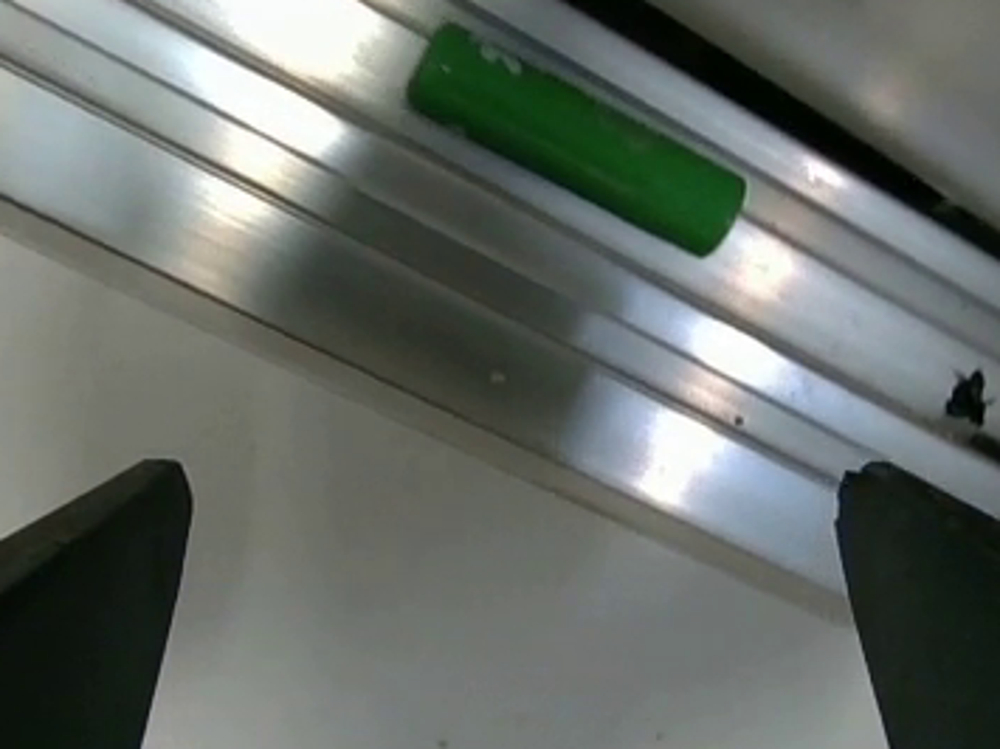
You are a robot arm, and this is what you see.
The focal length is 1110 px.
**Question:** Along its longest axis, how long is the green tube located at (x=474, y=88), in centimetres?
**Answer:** About 7 centimetres.

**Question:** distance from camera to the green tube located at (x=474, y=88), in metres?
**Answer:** The depth is 0.20 metres.

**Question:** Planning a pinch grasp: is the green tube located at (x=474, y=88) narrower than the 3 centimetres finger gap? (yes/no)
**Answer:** Yes

